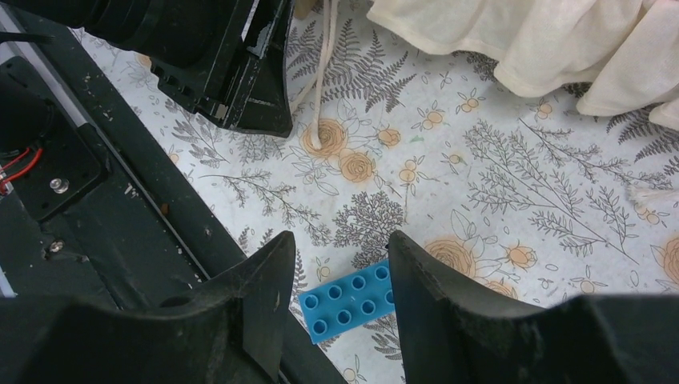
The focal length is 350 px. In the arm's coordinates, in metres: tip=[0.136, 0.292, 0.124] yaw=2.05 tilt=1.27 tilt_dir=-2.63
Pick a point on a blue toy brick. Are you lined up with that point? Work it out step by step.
Blue toy brick: at (352, 300)
Spot straight below the gripper: (356, 271)
Gap right in the image ≈ -0.002 m
Gap up in the image ≈ -0.018 m
Image right, in the arm's axes = (cos(yaw), sin(yaw)) = (cos(2.05), sin(2.05)) = (-0.461, 0.887)
Image up, in the arm's axes = (-sin(yaw), cos(yaw)) = (-0.887, -0.461)
Move = gap right · image right + gap up · image up = -0.002 · (-0.461, 0.887) + (-0.018) · (-0.887, -0.461) = (0.017, 0.007) m
Target = tip + move = (0.136, 0.292) + (0.017, 0.007) = (0.153, 0.299) m
Length of the move = √(0.017² + 0.007²) = 0.018 m
Lined up (within 0.02 m)? 0.018 < 0.02, so yes
